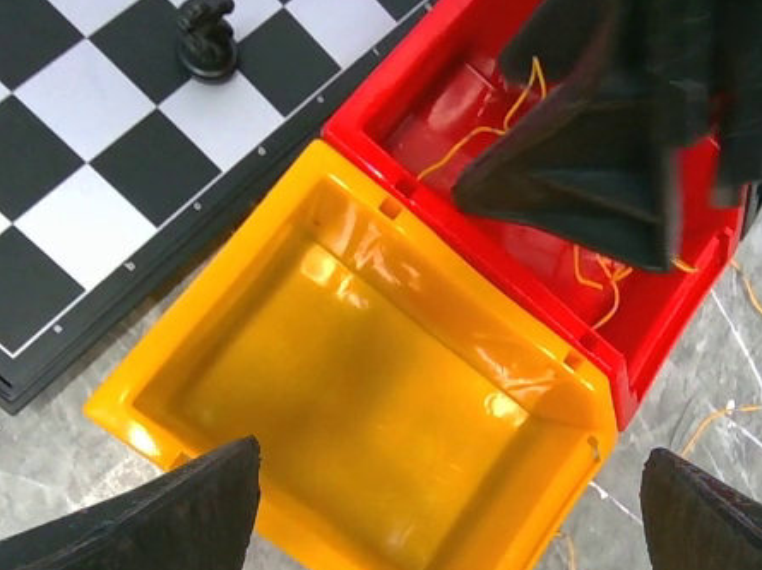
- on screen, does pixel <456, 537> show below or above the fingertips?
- below
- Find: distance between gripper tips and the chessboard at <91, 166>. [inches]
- 8.2in
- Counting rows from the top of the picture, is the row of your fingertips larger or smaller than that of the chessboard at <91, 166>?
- larger
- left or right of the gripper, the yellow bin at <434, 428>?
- left
